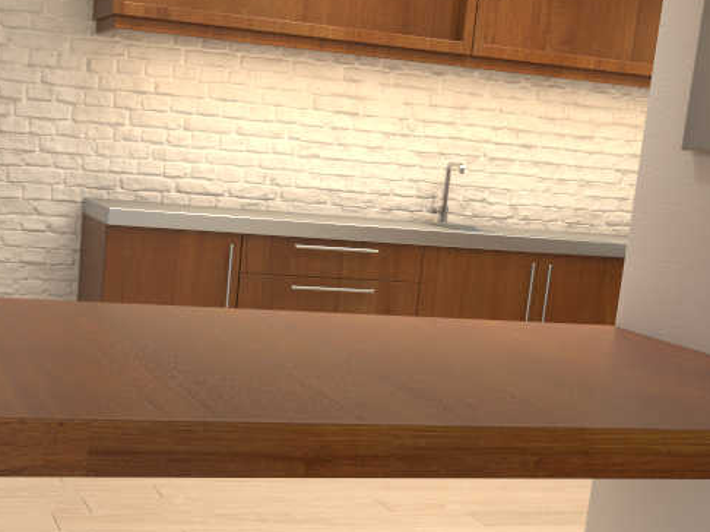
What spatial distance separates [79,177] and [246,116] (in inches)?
33.5

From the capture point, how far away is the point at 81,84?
583 cm

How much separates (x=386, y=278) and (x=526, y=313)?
732 mm

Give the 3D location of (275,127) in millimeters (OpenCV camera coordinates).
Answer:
(-387, -655, 6200)

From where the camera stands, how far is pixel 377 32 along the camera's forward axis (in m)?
5.85

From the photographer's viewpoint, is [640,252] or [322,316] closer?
[322,316]

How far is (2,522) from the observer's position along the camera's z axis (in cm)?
389

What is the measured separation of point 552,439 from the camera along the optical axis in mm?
1726

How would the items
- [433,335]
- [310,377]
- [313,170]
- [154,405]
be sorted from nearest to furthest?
[154,405]
[310,377]
[433,335]
[313,170]

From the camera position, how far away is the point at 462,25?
6022mm

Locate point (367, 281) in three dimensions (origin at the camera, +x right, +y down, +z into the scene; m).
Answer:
(0.05, 0.07, 5.82)

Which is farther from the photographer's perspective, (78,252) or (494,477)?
(78,252)

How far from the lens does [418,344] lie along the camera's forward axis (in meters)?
2.35

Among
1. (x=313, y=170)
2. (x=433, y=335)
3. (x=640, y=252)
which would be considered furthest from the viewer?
(x=313, y=170)

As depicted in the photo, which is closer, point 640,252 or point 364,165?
point 640,252

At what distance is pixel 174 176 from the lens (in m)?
6.04

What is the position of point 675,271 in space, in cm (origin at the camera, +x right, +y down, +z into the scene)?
(66, 2, 273)

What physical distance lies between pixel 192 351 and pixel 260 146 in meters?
4.22

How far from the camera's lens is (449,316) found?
19.7ft

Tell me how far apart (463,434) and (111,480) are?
120 inches

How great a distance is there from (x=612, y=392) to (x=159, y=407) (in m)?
0.79

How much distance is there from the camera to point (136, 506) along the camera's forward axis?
4.22 m

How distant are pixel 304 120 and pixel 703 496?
395 cm
